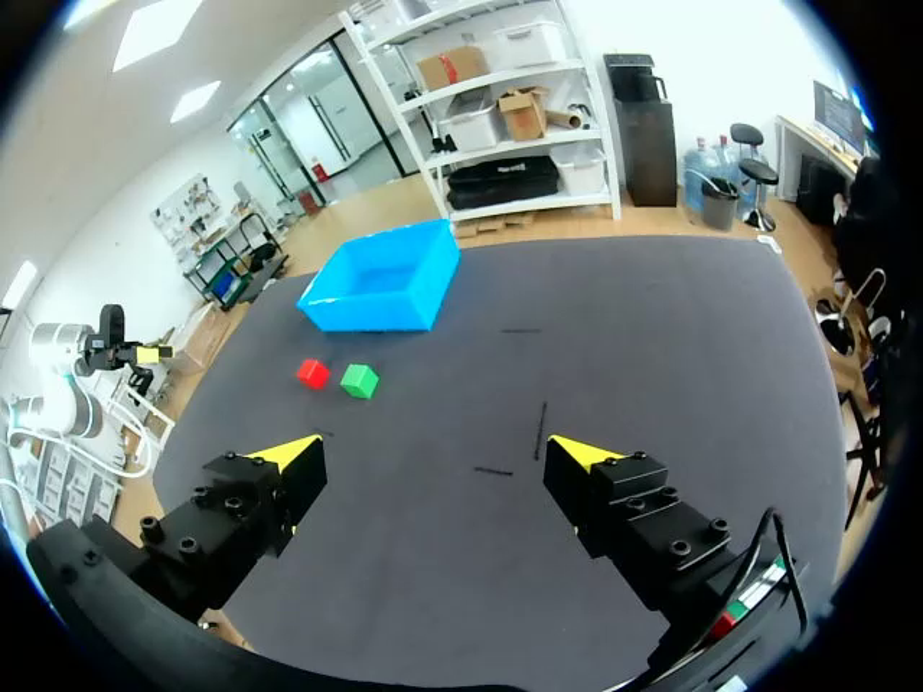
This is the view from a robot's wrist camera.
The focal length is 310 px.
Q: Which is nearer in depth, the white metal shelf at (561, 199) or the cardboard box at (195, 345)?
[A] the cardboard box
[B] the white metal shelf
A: B
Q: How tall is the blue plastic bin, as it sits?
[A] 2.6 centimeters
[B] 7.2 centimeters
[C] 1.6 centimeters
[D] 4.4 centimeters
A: B
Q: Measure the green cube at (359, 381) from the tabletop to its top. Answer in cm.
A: 2.7 centimeters.
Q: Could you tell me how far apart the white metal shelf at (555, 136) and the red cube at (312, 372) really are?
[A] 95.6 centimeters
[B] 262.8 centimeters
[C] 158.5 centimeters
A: C
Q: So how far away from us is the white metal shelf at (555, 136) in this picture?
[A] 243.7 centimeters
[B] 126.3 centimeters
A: B
